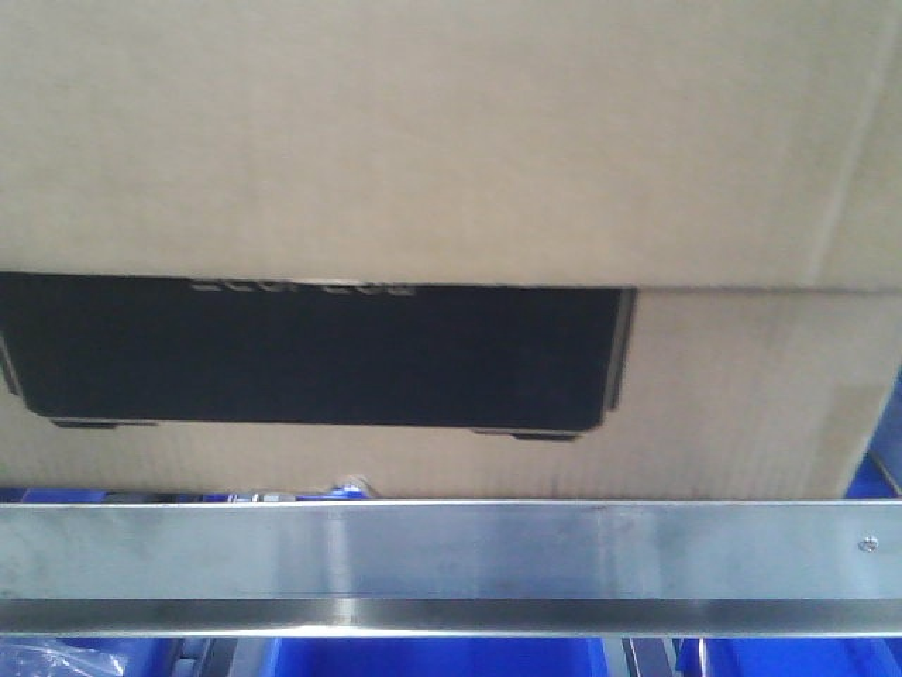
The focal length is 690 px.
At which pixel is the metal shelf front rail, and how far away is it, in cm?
(238, 562), 33.1 cm
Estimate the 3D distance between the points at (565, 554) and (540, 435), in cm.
7.2
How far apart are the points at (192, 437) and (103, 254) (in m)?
0.094
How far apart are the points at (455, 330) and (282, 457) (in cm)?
10.0
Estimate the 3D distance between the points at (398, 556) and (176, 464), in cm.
11.0
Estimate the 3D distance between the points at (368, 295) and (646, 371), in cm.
11.5
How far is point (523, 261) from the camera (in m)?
0.240
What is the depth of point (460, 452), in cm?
30.2
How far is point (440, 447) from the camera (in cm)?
30.1
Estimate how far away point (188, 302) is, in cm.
26.7
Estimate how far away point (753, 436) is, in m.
0.294
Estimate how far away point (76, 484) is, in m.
0.316
